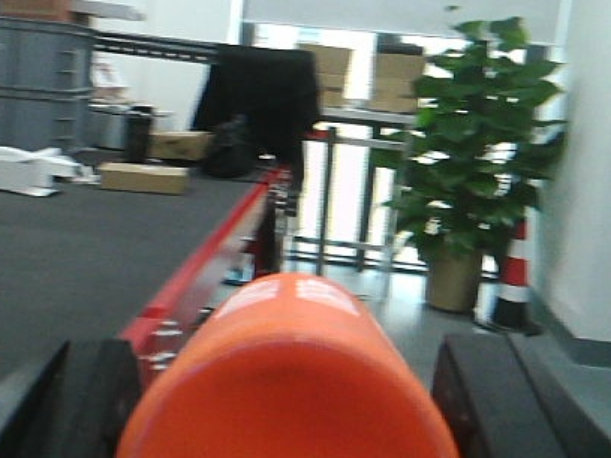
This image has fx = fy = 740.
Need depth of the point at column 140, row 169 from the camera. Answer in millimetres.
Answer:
1932 mm
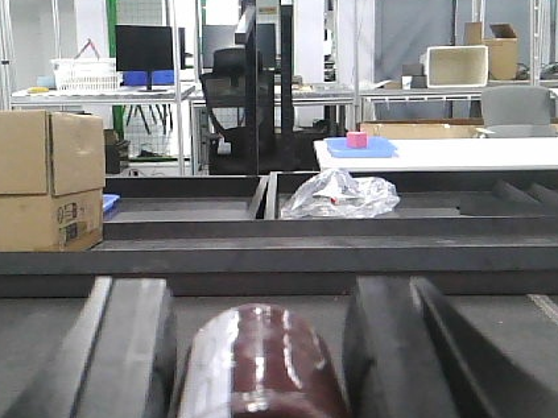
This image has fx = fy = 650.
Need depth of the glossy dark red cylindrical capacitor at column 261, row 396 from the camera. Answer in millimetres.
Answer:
86 mm
